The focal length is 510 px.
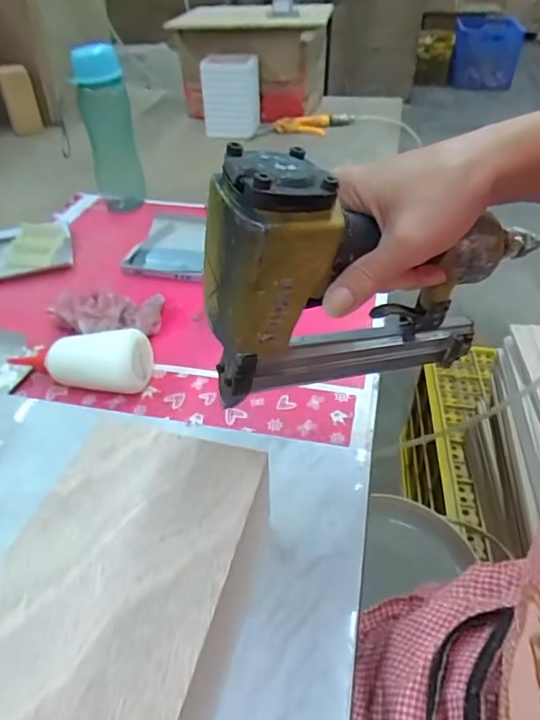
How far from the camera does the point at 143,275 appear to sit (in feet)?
2.389

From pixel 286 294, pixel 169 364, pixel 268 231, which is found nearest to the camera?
pixel 268 231

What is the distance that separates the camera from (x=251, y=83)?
113.9cm

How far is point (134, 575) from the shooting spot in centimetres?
27.7

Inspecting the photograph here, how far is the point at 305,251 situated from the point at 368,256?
0.048m

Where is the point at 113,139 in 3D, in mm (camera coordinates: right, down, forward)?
(-258, -363, 846)

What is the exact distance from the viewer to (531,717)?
0.210 meters

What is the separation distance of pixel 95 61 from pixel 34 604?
2.420ft

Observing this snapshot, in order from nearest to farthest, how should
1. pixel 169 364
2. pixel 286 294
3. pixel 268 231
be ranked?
pixel 268 231, pixel 286 294, pixel 169 364

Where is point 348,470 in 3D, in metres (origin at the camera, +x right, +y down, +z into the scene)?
(0.068, 0.095, 0.445)

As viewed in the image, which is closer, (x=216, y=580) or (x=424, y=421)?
(x=216, y=580)

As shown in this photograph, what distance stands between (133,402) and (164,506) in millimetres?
236

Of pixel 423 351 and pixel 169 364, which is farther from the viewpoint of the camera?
pixel 169 364

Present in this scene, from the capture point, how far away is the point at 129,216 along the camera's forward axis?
0.859m

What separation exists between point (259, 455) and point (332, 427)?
16.5 centimetres

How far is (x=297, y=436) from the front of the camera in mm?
486

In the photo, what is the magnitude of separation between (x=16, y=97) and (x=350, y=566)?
129.2cm

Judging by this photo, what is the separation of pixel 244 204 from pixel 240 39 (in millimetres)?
1078

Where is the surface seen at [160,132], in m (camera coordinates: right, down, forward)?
(-0.258, -0.536, 1.214)

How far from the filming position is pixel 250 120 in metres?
1.175

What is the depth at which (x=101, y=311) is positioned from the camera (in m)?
0.598

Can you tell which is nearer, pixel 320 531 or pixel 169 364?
pixel 320 531

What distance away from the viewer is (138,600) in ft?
0.880
